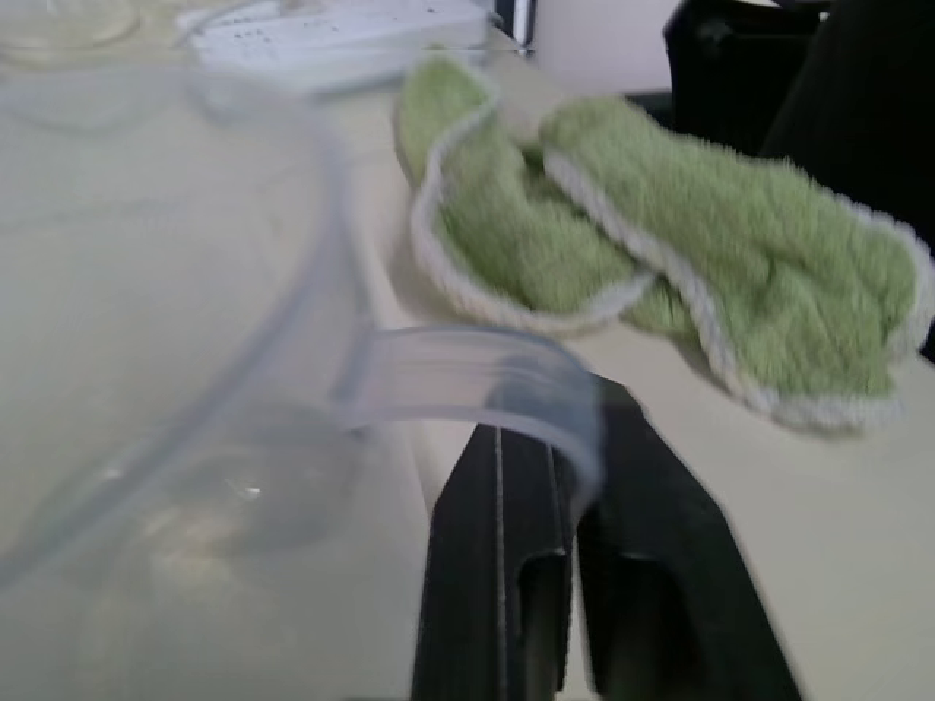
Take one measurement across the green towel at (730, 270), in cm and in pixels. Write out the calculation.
Real size ≈ 21.9 cm
Edge pixels: (405, 161), (924, 336)
Size in pixels = √((924 − 405)² + (336 − 161)²) = 548 px
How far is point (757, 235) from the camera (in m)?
0.19
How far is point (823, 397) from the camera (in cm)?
18.3
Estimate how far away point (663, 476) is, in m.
0.07
